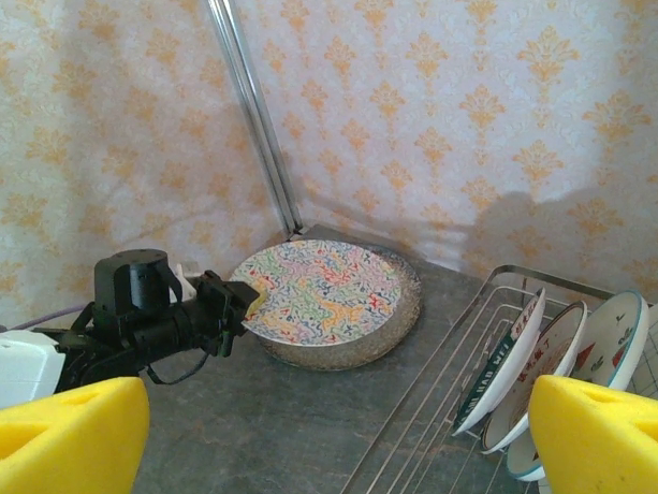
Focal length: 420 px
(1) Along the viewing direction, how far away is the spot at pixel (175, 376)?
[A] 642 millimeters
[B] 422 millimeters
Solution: [A]
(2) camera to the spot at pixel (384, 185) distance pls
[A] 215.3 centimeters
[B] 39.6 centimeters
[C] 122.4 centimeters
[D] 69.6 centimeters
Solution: [D]
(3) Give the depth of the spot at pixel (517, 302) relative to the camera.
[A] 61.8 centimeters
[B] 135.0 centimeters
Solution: [A]
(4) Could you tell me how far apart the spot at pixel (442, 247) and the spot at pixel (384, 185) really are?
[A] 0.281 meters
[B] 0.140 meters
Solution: [B]
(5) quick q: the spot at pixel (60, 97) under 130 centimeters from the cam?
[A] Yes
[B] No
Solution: [A]
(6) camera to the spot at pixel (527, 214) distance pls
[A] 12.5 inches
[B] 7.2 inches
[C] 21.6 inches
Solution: [C]
